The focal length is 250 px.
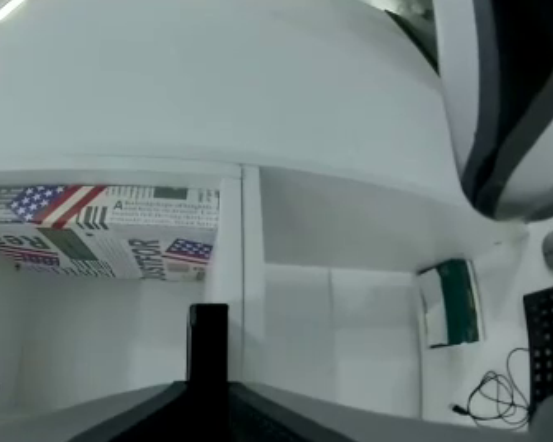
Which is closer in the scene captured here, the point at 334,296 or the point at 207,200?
the point at 207,200

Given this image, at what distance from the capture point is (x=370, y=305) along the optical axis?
51.2cm

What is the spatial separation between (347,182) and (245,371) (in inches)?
7.33

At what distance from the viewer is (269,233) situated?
330 millimetres

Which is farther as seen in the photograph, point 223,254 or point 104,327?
point 104,327

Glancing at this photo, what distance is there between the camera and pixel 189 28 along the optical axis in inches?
11.44

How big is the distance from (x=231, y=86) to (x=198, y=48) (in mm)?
86

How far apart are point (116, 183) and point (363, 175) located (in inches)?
8.81

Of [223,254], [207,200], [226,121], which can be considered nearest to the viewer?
[223,254]

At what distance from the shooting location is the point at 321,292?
1.585 ft

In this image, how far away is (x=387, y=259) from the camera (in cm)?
46.5

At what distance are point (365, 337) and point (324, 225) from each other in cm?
30.2

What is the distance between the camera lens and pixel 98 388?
24.4 centimetres

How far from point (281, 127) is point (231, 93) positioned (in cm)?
6.3

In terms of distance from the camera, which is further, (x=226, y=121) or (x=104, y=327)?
(x=104, y=327)

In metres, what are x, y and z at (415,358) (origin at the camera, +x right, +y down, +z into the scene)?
(0.322, 0.286, 0.497)

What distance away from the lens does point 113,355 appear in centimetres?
27.5

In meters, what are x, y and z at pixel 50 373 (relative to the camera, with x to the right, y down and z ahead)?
(-0.320, 0.221, 0.221)

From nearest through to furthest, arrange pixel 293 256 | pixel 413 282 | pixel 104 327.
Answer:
1. pixel 104 327
2. pixel 293 256
3. pixel 413 282

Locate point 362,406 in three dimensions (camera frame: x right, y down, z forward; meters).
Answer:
(0.188, 0.347, 0.415)

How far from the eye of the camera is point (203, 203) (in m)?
0.197

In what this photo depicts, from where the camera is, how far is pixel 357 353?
45.8 cm

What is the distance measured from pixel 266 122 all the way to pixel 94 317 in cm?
35.5
